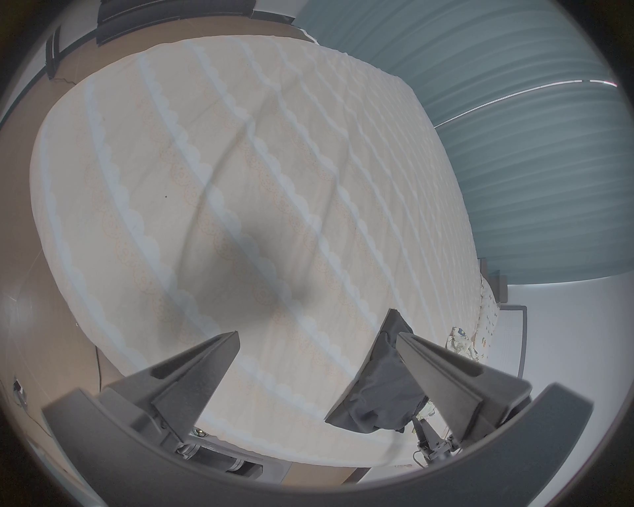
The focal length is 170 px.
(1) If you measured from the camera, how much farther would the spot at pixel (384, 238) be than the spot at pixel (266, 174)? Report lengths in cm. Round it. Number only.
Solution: 11
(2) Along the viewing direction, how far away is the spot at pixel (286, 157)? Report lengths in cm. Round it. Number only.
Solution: 19
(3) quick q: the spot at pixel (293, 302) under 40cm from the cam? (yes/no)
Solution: yes
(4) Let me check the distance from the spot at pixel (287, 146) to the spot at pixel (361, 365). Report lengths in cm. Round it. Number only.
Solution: 32
